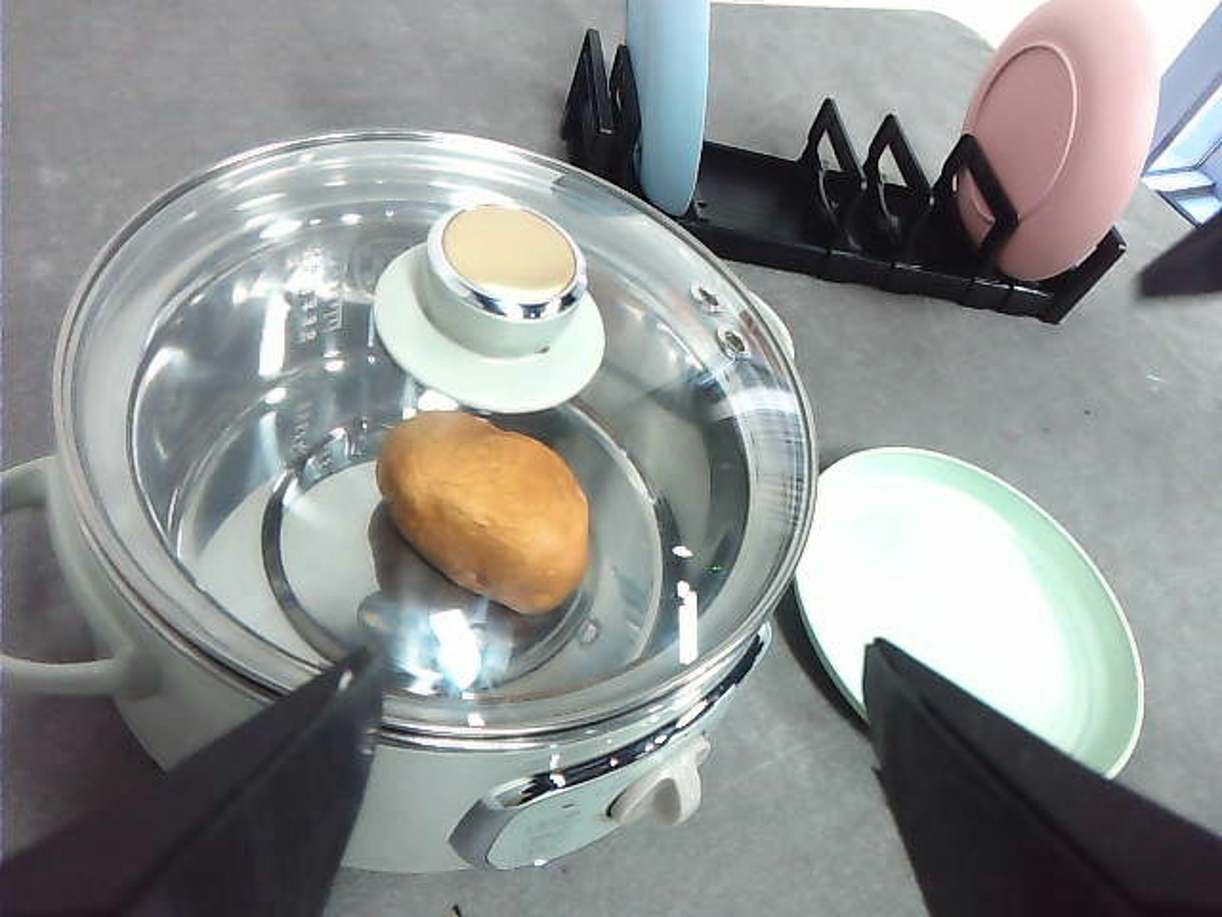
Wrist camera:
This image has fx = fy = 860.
To pick up the potato, how wide is it across? Tell me briefly.

6.0 cm wide.

Camera-to-potato range? Tell me briefly.

The potato sits about 31.2 cm away.

Sanity check: how long is the potato really? Tell me briefly.

My estimate is 8.8 cm.

